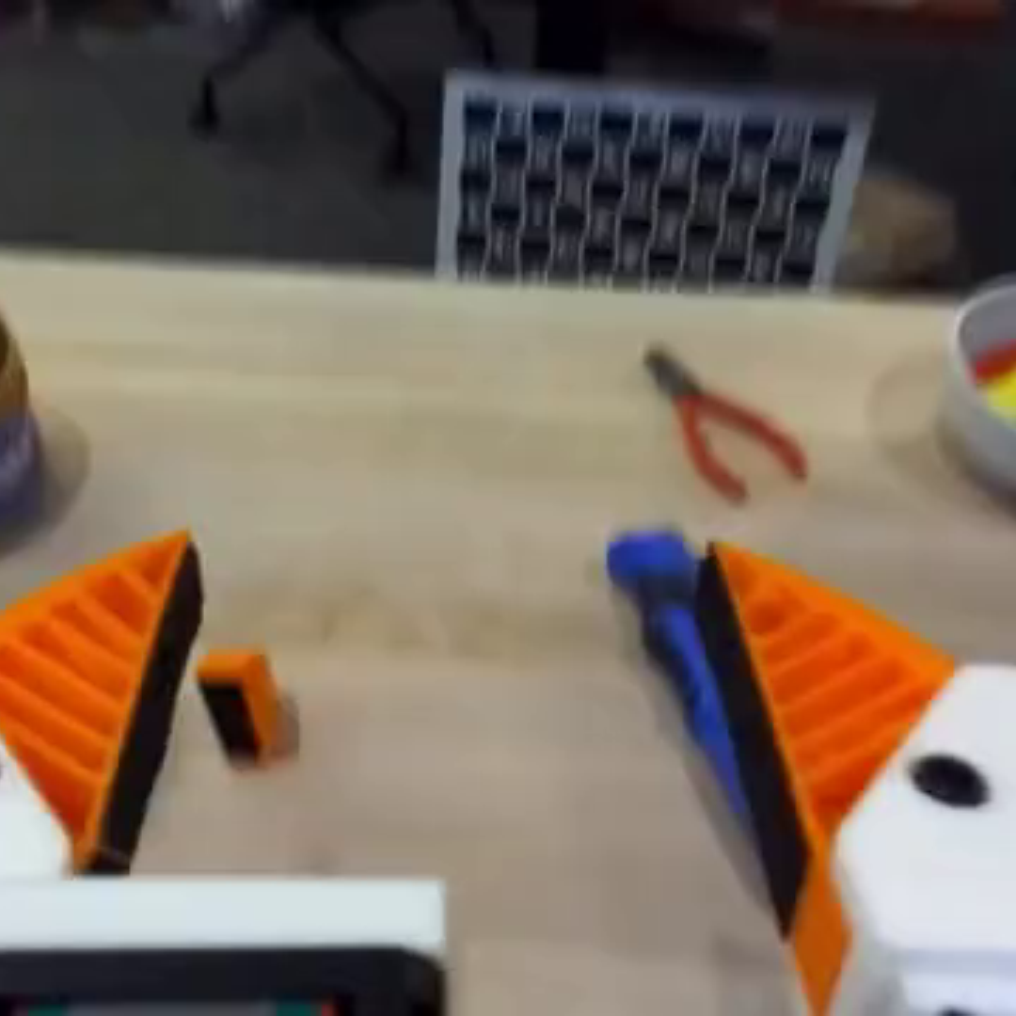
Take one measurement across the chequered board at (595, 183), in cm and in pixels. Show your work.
Real size ≈ 62.9 cm
Opposite edges: (440, 173), (851, 200)
Size in the image = √((851 − 440)² + (200 − 173)²) = 412 px
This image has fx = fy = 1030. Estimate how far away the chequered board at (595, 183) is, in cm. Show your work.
Depth = focal length × real size / size in the image = 1030 × 62.9 / 412 = 157.2 cm
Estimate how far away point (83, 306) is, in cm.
71.5
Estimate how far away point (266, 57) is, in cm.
293.4
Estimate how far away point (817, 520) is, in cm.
58.1
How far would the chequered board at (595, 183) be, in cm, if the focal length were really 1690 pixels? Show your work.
Depth = focal length × real size / size in the image = 1690 × 62.9 / 412 = 258.0 cm
